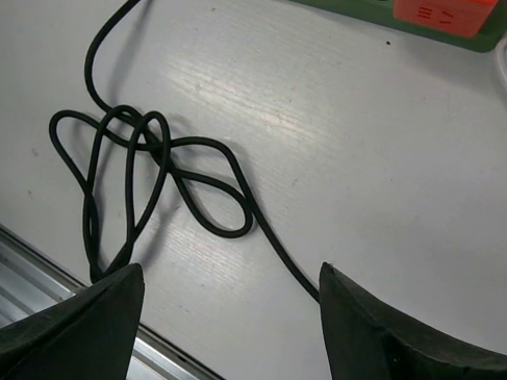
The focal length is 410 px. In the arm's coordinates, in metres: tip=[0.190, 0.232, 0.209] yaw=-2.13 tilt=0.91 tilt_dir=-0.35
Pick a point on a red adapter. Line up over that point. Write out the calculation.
Red adapter: pixel (451, 4)
Going straight down, the gripper lands at: (305, 247)
Offset right in the picture: about 0.099 m
Offset up in the picture: about 0.151 m
Picture right, in the arm's axes = (cos(yaw), sin(yaw)) = (cos(-2.13), sin(-2.13)) = (-0.531, -0.848)
Picture up, in the arm's axes = (-sin(yaw), cos(yaw)) = (0.848, -0.531)
Move = offset right * picture right + offset up * picture up = 0.099 * (-0.531, -0.848) + 0.151 * (0.848, -0.531) = (0.075, -0.164) m
Target = tip + move = (0.190, 0.232) + (0.075, -0.164) = (0.265, 0.068) m
Distance to move = sqrt(0.075^2 + (-0.164)^2) = 0.180 m
Lined up before moving (within 0.02 m)? 0.180 >= 0.02, so no
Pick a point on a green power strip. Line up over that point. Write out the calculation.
Green power strip: pixel (350, 1)
Going straight down, the gripper lands at: (305, 247)
Offset right in the picture: about 0.040 m
Offset up in the picture: about 0.191 m
Picture right, in the arm's axes = (cos(yaw), sin(yaw)) = (cos(-2.13), sin(-2.13)) = (-0.531, -0.848)
Picture up, in the arm's axes = (-sin(yaw), cos(yaw)) = (0.848, -0.531)
Move = offset right * picture right + offset up * picture up = 0.040 * (-0.531, -0.848) + 0.191 * (0.848, -0.531) = (0.141, -0.135) m
Target = tip + move = (0.190, 0.232) + (0.141, -0.135) = (0.331, 0.097) m
Distance to move = sqrt(0.141^2 + (-0.135)^2) = 0.195 m
Lined up before moving (within 0.02 m)? 0.195 >= 0.02, so no
